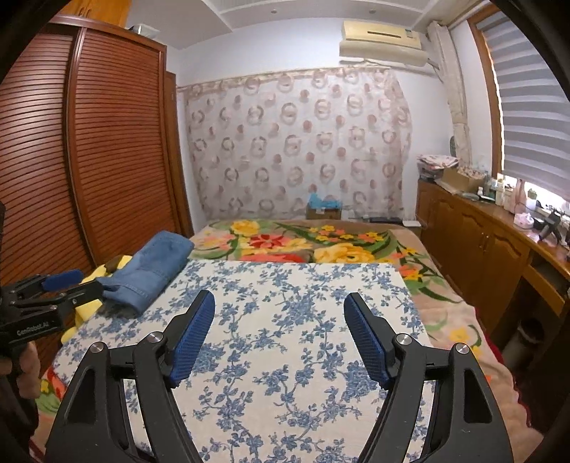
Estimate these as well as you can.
Q: Quick check: how far is the pants near 153,271 from the surface at 215,233, in cm?
A: 100.9 cm
Q: Quick check: how far is the surface at 261,150 from the surface at 454,228, in cm?
A: 188.1 cm
Q: Quick check: how far is the surface at 319,169 from the surface at 121,278, in cm?
A: 197.7 cm
